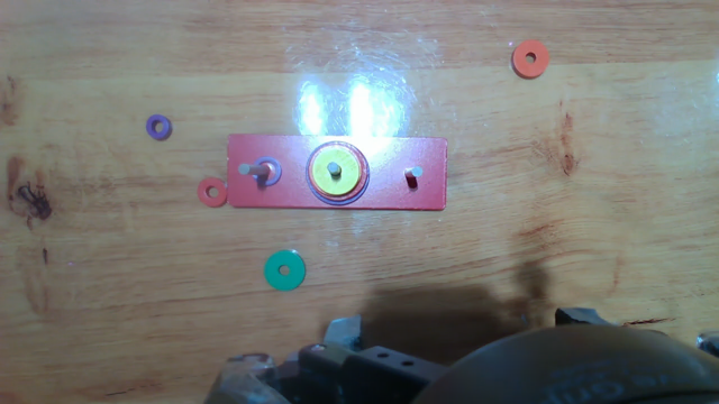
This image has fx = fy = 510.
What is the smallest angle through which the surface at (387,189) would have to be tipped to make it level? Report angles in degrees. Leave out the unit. 2
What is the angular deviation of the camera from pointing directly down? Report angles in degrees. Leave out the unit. 2
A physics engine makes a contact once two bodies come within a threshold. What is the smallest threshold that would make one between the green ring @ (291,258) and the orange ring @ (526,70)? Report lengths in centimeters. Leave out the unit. 23.5
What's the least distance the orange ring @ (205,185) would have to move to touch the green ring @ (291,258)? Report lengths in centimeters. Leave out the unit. 5.9
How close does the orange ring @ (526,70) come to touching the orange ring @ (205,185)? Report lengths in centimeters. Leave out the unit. 25.7
